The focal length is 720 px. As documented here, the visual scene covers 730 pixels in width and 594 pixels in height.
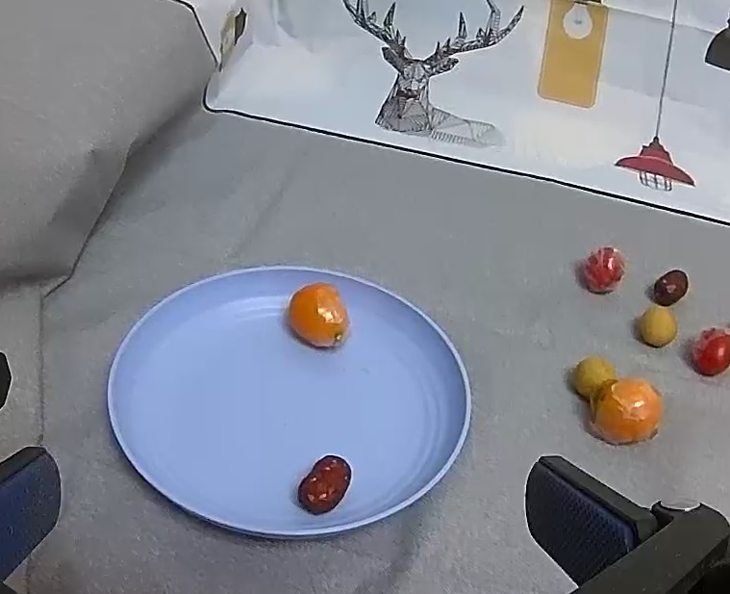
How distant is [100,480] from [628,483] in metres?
0.29

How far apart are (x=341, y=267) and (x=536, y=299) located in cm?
14.1

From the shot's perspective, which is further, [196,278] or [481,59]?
[481,59]

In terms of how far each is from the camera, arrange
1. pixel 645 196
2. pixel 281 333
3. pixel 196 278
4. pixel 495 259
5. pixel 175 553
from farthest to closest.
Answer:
pixel 645 196 → pixel 495 259 → pixel 196 278 → pixel 281 333 → pixel 175 553

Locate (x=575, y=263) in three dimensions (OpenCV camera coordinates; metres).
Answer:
(0.163, -0.026, 0.541)

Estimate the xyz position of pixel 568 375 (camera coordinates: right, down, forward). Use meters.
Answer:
(0.132, 0.050, 0.449)

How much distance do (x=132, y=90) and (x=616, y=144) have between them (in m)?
0.45

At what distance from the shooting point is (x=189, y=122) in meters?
0.65

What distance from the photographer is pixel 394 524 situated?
355mm

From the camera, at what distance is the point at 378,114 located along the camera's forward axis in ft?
2.27

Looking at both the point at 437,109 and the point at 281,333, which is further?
the point at 437,109

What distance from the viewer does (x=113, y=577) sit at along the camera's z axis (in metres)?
0.32

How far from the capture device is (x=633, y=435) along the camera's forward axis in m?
0.40

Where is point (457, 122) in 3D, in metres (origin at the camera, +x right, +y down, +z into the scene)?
(0.092, -0.170, 0.691)

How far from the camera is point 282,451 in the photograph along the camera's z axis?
38.2 centimetres

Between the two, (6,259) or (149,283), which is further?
(149,283)

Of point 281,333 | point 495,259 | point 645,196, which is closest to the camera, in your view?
point 281,333

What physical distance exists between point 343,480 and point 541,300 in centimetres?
22.1

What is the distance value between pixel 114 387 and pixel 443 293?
0.24 m

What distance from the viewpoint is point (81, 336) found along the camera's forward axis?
17.11 inches

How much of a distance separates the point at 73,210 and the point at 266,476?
22.5 centimetres

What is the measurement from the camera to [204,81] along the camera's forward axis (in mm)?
614

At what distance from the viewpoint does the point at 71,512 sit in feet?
1.11
